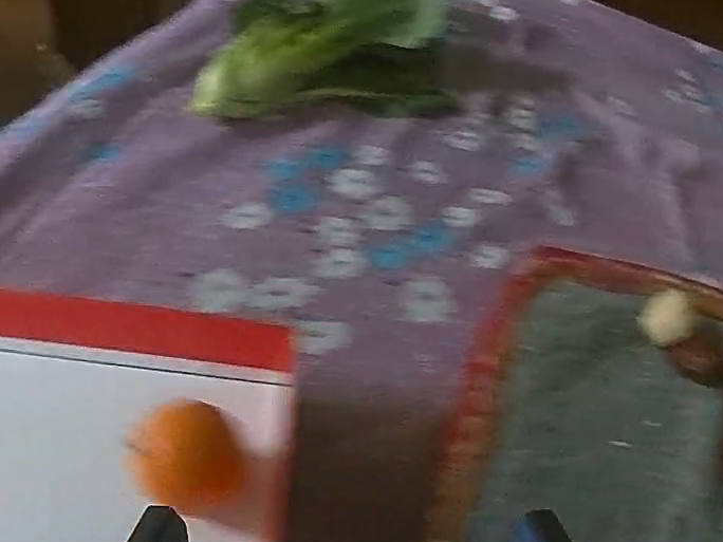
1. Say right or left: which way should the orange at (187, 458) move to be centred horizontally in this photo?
right
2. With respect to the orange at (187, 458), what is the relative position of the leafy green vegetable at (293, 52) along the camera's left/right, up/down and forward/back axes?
1.4 cm right, 21.7 cm up and 17.7 cm forward
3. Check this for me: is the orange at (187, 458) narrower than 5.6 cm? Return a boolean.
true
